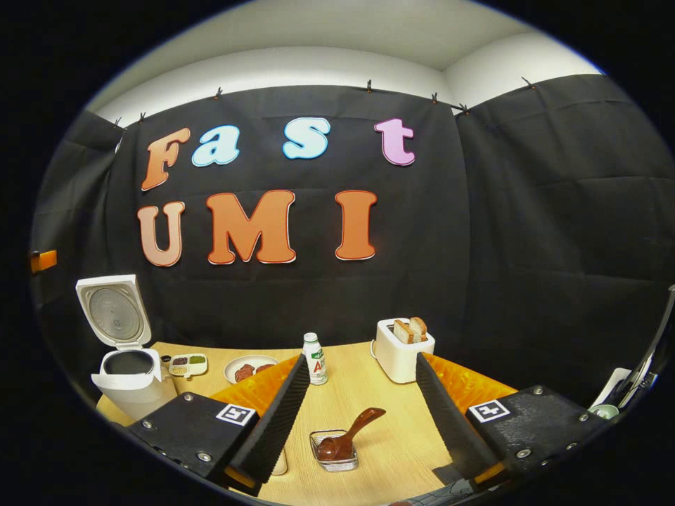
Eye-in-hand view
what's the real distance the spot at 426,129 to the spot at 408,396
126 centimetres
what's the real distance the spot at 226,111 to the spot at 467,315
165 centimetres
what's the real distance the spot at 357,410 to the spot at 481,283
83 centimetres
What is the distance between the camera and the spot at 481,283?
90 centimetres
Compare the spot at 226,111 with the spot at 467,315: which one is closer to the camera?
The spot at 226,111
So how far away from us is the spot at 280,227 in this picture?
86 centimetres
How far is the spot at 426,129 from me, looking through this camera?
92 centimetres
